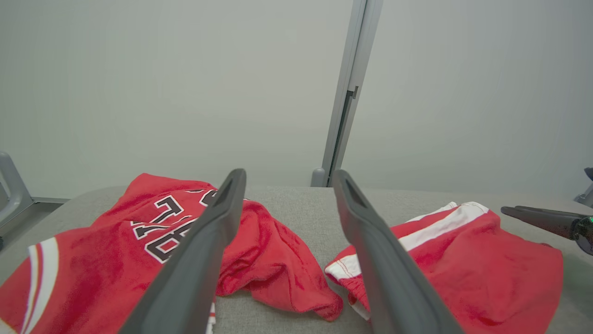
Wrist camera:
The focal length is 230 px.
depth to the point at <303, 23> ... 54 cm
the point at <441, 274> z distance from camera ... 23 cm
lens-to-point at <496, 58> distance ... 60 cm
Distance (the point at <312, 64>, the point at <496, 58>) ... 51 cm
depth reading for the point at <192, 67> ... 57 cm
